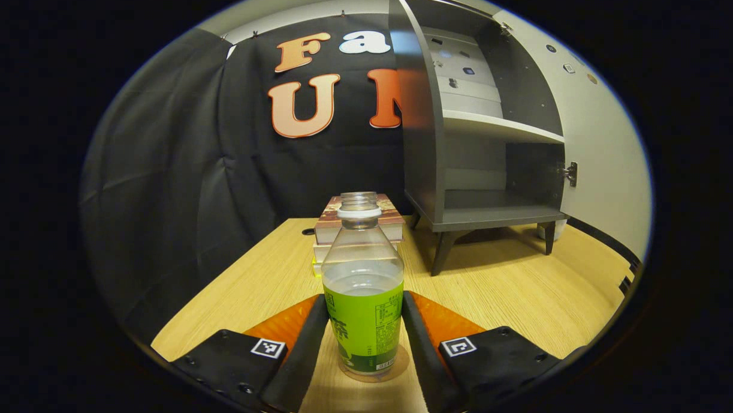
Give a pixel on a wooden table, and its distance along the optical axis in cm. 508,297, 24 centimetres
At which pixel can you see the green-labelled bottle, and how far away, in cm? 362,291, 10 centimetres
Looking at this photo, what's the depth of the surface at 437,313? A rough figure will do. around 10 centimetres
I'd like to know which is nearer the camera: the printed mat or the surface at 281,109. printed mat not visible
